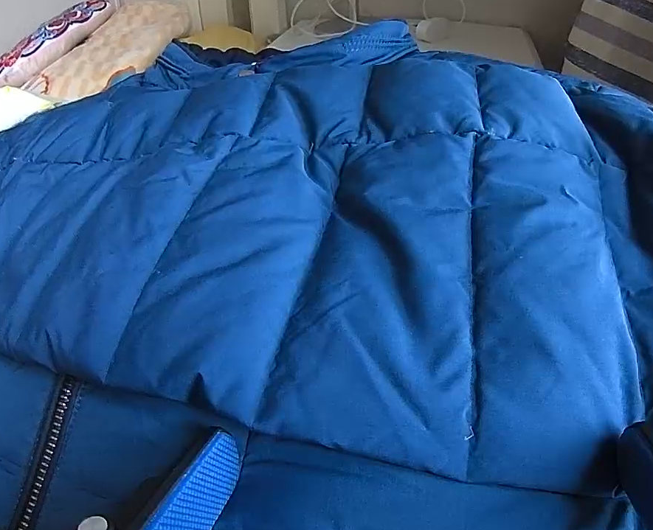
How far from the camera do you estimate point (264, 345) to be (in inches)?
4.64

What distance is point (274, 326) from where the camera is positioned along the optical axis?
0.397 feet

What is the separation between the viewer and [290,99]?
0.641 ft

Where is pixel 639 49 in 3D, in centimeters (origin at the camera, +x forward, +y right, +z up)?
(48.5, 42.0, 32.7)

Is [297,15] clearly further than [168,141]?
Yes

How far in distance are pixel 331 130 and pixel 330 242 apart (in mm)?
60

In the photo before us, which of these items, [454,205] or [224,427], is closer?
[224,427]

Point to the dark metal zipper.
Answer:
(47, 444)

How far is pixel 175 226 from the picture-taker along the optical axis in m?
0.154

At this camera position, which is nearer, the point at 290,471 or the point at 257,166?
the point at 290,471

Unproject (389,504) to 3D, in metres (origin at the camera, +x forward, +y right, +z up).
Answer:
(0.088, 0.012, -0.052)

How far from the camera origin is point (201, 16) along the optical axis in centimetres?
92.6

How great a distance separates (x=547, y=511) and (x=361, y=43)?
0.887 feet

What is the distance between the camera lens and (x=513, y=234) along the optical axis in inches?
4.75

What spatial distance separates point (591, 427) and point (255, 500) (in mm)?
80

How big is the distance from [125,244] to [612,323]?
0.511ft

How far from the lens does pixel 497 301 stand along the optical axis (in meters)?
0.110

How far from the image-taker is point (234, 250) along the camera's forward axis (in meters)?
0.140
